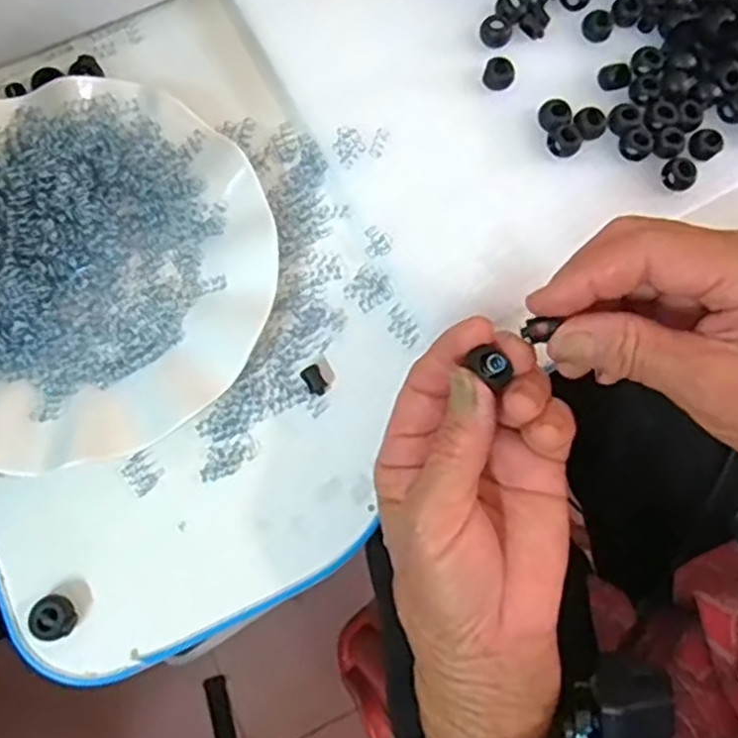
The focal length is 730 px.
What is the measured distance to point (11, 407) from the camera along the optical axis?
329 mm

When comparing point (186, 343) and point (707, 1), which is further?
point (707, 1)

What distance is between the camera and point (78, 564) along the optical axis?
13.10 inches

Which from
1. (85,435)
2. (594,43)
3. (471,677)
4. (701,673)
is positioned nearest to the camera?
(471,677)

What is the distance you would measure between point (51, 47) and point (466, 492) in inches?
12.24

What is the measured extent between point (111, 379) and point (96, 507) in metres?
0.057

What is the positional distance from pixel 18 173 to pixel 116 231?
50mm

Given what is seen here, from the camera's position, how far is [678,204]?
1.272 ft

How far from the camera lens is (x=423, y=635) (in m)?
0.290

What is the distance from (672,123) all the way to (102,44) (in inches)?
12.44

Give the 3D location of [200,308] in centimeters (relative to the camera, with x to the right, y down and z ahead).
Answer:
(-8.1, -3.0, 35.0)

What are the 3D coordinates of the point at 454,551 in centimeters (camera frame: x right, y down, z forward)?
(3.2, 6.7, 27.7)

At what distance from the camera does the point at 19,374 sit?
33.5cm

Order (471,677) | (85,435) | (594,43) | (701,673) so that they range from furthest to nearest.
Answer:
(594,43) > (701,673) > (85,435) > (471,677)

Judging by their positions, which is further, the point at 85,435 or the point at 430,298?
the point at 430,298

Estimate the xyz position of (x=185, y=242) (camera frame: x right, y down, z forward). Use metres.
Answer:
(-0.091, -0.063, 0.358)

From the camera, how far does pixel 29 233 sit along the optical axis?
331 mm

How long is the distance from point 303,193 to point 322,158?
0.022 m

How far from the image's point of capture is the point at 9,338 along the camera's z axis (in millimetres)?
331

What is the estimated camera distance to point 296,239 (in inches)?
14.63

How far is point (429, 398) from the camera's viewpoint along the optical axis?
30.3cm

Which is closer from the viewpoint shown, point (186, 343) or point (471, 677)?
point (471, 677)

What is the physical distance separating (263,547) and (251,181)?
174 millimetres
